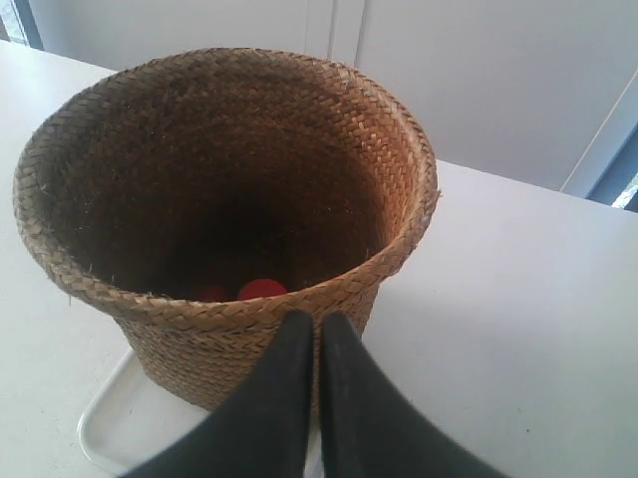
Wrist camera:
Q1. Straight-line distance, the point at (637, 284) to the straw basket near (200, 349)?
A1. I get 0.521m.

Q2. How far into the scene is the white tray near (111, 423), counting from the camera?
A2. 0.426m or so.

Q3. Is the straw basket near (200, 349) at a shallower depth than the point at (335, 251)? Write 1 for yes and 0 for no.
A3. 1

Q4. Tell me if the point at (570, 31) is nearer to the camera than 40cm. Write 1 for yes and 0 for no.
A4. 0

